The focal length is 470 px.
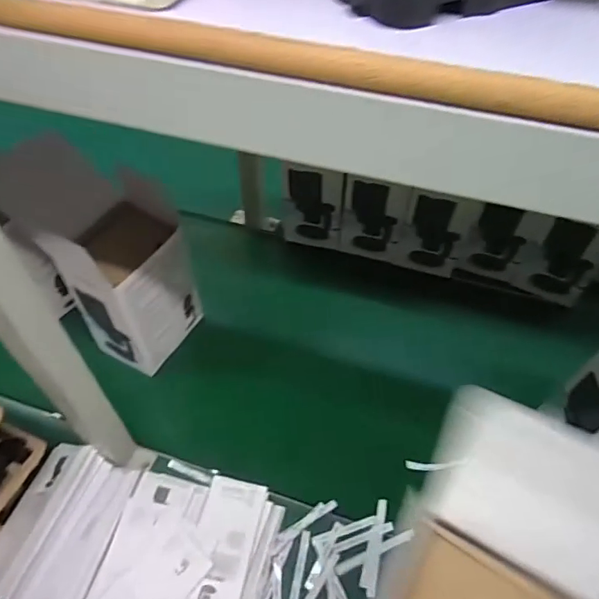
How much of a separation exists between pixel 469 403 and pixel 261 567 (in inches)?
15.27

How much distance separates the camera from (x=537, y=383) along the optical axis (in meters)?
1.069

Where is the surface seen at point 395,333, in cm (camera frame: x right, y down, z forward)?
(23.9, 8.5, 117.5)

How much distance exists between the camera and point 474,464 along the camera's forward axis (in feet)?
1.268

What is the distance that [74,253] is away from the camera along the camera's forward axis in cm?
59.9

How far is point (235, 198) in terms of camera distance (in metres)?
0.999

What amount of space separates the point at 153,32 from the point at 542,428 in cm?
35.2

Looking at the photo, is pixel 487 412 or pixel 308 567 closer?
pixel 487 412

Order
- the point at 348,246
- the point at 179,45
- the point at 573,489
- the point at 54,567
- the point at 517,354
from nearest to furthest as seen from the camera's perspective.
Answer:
1. the point at 179,45
2. the point at 573,489
3. the point at 54,567
4. the point at 348,246
5. the point at 517,354

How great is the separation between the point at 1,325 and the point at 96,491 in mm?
313

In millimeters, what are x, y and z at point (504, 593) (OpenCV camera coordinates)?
(168, 241, 387)

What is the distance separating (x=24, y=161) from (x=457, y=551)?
2.583ft

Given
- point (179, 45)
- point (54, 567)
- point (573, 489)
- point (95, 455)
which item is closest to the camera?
point (179, 45)

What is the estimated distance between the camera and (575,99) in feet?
0.567

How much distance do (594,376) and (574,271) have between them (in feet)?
0.946

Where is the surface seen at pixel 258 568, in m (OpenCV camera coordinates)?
(-0.051, 0.340, 0.598)

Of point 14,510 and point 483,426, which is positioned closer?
point 483,426

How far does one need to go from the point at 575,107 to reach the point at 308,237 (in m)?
0.791

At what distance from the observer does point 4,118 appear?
705 millimetres

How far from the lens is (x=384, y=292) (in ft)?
3.812

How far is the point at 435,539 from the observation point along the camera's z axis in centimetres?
41.6

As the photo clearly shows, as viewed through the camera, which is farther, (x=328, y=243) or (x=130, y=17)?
(x=328, y=243)

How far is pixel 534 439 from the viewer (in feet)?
1.159
